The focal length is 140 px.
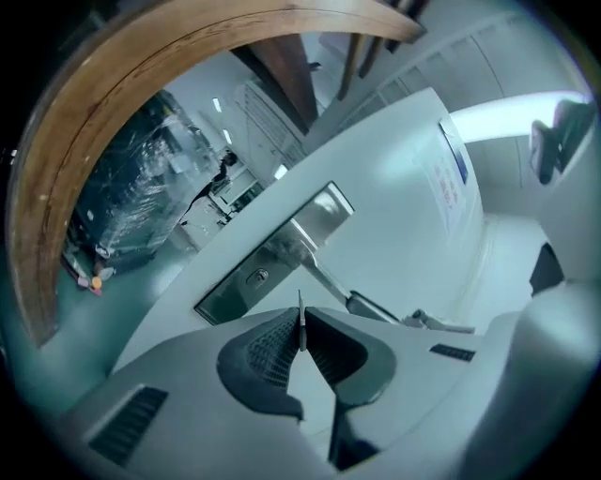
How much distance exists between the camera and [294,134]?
1.907m

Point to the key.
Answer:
[301, 307]

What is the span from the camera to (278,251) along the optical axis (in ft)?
0.751

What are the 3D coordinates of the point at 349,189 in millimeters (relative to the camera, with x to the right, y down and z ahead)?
(95, -98, 258)

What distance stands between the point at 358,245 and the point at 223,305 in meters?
0.275

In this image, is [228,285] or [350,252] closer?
[228,285]

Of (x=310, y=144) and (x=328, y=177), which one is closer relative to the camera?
(x=328, y=177)

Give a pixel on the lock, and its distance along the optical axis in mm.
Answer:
[255, 277], 224 mm

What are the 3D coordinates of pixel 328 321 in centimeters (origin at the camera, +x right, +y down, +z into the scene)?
(1.7, 5.0, 8.0)

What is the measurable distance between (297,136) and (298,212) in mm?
2277

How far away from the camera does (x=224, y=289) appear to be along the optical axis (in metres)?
0.212

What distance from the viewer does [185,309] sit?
0.200m

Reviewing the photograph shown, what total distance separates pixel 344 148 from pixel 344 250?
20.4cm

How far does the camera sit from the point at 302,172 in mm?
232

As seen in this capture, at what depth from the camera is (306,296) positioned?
255 millimetres

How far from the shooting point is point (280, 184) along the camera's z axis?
225mm

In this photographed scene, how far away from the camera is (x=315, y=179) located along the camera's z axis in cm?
23.9

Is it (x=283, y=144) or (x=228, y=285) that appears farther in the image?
(x=283, y=144)

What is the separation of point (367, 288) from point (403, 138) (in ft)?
1.336
